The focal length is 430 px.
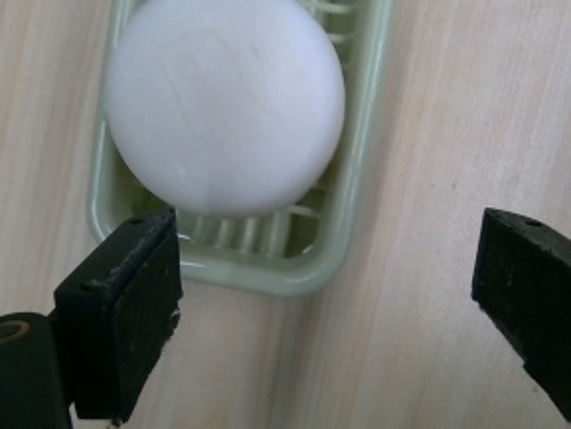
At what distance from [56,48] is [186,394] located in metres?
0.145

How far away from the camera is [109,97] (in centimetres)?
11.6

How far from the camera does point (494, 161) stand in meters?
0.157

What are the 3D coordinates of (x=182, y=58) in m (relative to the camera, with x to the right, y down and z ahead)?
(-0.027, -0.041, 0.111)

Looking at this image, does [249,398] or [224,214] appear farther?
[249,398]

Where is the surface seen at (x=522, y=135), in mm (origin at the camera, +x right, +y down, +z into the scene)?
(87, -29, 155)

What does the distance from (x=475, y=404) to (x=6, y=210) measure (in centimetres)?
20.0

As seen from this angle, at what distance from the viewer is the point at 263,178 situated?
0.113m

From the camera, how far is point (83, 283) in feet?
0.220

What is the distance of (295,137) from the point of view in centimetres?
11.2

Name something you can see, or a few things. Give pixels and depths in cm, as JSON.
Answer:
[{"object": "pale green slatted soap dish", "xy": [356, 157], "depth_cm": 12.7}, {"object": "round white soap bar", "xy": [226, 91], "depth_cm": 11.1}]

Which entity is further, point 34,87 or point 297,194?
point 34,87

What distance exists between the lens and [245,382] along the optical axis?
6.76 inches

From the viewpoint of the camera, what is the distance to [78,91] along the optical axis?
0.165 m

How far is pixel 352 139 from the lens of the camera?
12.6cm

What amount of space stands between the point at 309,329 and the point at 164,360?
0.059 meters

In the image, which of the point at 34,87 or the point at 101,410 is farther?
the point at 34,87

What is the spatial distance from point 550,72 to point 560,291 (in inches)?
4.49
